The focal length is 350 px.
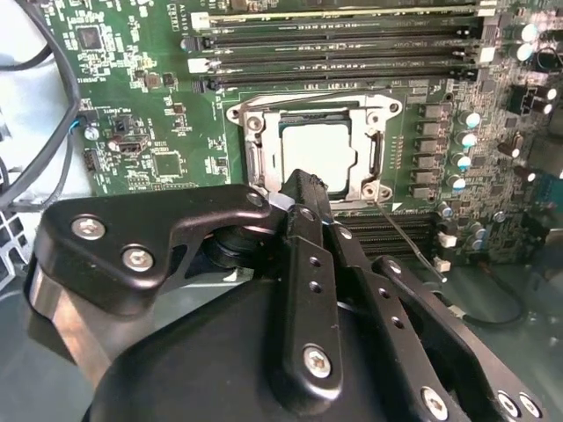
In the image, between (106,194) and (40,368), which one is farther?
(106,194)

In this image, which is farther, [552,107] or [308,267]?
[552,107]

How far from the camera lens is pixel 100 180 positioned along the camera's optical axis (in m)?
0.229

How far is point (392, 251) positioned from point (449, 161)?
0.075 metres

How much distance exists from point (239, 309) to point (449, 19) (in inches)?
7.56

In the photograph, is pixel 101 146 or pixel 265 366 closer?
pixel 265 366

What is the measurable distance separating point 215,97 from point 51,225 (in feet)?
0.511

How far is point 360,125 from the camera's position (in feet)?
0.674

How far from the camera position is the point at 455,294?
0.241 meters

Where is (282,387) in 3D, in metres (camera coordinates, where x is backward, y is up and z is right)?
(-0.059, -0.031, 0.000)

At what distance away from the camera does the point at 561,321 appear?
20.1cm

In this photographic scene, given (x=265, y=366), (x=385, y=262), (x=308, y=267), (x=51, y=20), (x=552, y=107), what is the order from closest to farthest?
(x=265, y=366) < (x=308, y=267) < (x=385, y=262) < (x=51, y=20) < (x=552, y=107)

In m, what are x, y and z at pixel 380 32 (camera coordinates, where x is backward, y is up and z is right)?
(-0.188, 0.096, 0.055)

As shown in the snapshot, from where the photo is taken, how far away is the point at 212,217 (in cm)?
9.5

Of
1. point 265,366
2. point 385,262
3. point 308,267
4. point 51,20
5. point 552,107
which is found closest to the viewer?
point 265,366

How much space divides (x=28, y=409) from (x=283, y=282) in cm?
18.2

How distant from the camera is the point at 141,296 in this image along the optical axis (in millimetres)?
66

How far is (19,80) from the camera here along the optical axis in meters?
0.210

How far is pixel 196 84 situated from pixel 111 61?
0.182ft

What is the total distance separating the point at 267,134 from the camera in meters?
0.208

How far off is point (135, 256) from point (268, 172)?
155 millimetres

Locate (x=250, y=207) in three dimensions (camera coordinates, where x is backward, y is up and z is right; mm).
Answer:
(-107, 0, -9)

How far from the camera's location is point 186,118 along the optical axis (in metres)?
0.211
